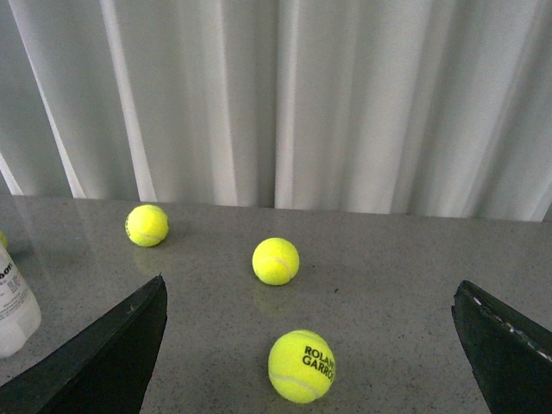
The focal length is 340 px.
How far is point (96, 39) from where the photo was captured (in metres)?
0.567

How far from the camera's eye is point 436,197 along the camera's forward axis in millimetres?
694

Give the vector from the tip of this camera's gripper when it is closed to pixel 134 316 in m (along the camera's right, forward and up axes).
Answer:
(-0.041, -0.020, -0.002)

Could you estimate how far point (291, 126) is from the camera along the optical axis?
0.600m

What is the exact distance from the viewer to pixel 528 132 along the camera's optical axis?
0.612 meters

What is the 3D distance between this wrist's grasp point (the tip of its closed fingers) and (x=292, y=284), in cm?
41.3

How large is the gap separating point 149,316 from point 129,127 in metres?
0.603

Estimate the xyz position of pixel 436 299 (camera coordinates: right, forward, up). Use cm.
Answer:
(22.7, 48.4, -12.6)

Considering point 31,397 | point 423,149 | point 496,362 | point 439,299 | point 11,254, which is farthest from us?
point 423,149

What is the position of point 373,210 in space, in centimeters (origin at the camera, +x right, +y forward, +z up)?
(19.7, 69.6, 0.2)

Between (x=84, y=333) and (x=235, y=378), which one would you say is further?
(x=235, y=378)

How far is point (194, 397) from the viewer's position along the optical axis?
351mm

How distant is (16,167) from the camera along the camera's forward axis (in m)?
0.700

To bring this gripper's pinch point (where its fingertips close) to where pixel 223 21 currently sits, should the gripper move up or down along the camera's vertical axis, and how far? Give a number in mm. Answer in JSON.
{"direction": "up", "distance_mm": 306}

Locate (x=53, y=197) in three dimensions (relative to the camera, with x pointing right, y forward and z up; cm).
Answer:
(-48.3, 73.9, 3.1)

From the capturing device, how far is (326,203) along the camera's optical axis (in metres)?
0.718

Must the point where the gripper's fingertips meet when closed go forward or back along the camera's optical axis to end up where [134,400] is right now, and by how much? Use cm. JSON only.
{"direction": "back", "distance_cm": 1.8}

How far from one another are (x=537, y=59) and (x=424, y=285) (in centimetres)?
40.6

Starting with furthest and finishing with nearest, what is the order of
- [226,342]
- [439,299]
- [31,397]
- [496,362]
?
[439,299], [226,342], [496,362], [31,397]

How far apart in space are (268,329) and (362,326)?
0.120m

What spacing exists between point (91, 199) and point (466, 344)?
76.9 centimetres

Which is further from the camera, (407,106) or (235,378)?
(407,106)

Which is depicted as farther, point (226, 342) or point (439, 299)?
point (439, 299)

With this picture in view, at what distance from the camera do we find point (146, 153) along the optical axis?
2.106ft

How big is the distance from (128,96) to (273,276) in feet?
1.277

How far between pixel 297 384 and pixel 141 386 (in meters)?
0.272

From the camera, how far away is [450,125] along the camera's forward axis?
24.27 inches
